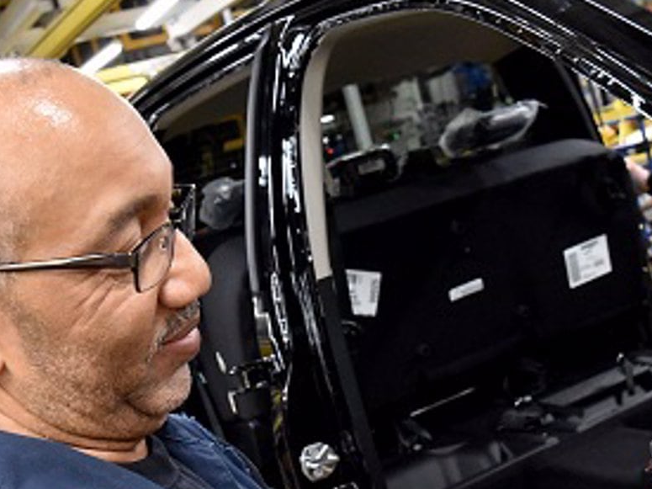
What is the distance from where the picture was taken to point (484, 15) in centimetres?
175

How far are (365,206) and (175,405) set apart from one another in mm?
1967

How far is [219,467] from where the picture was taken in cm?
138

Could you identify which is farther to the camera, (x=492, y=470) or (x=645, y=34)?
(x=492, y=470)

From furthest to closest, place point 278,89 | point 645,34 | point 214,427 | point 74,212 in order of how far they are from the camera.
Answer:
1. point 214,427
2. point 278,89
3. point 645,34
4. point 74,212

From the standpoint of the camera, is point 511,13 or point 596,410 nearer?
point 511,13

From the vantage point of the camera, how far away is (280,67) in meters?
2.38

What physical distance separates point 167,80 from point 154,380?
1.79 meters

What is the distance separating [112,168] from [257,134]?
1.31m

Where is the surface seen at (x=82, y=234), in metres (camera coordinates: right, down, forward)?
(-0.23, -0.01, 1.13)

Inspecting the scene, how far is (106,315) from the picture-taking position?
45.5 inches

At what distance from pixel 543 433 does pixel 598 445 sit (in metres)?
0.16

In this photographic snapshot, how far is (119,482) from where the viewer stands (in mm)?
1102

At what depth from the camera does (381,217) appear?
316 cm

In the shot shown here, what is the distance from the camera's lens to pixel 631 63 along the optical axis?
1.51 meters

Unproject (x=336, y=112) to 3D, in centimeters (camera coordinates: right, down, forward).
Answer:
(3, -45, 403)

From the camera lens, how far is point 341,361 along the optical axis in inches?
92.7

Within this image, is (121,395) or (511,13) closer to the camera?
(121,395)

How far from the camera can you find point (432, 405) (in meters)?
3.24

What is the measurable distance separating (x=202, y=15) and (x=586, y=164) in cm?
783

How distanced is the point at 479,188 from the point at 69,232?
7.39ft

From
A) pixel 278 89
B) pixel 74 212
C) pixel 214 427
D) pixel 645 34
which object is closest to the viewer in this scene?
pixel 74 212

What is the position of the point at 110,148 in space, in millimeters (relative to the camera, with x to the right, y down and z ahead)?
(-206, -91, 1137)
